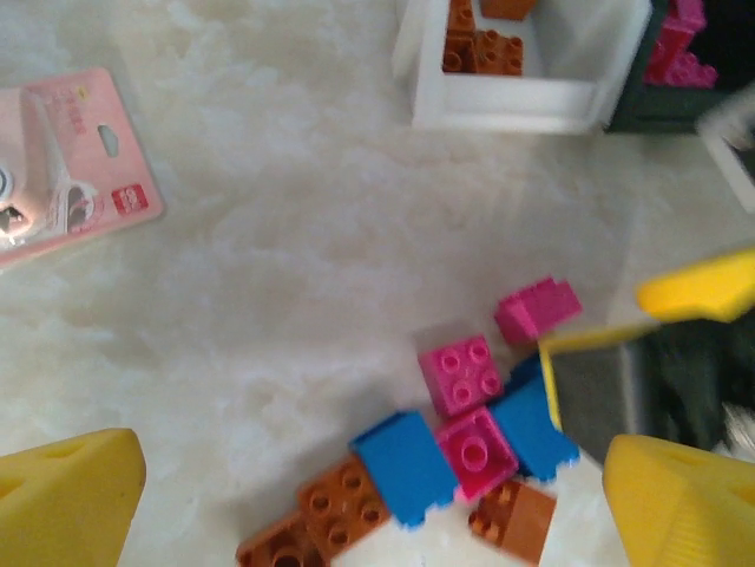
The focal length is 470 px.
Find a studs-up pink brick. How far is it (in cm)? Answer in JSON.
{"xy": [459, 372], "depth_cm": 22.8}
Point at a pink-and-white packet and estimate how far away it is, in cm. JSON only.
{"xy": [64, 173], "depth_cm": 23.4}
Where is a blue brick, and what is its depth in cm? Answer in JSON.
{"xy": [402, 464], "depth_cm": 20.0}
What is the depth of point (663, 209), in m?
0.307
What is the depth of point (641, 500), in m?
0.083
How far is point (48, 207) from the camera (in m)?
0.227
